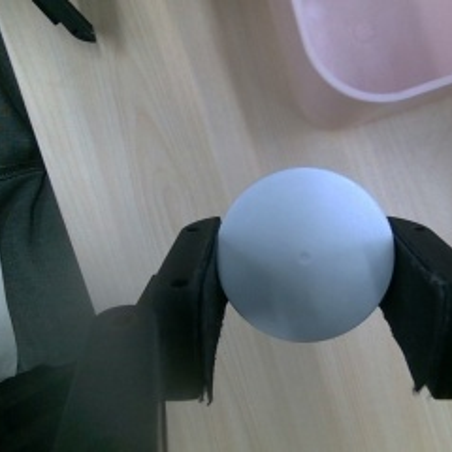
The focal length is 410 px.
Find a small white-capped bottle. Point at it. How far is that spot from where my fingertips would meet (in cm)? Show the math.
Where the fingertips would meet: pixel (297, 249), depth ≈ 11.2 cm
Small white-capped bottle: pixel (304, 264), depth ≈ 8.9 cm
Forward = object depth - fingertip depth = 8.9 - 11.2 = -2.3 cm
Right of the fingertips ≈ 0.0 cm
Down from the fingertips ≈ 0.2 cm
Straight-line distance = √(forward² + right² + down²) = √((-2.3)² + 0.0² + 0.2²) = 2.3 cm
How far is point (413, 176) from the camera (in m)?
0.257
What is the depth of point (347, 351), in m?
0.275
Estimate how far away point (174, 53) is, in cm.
25.5
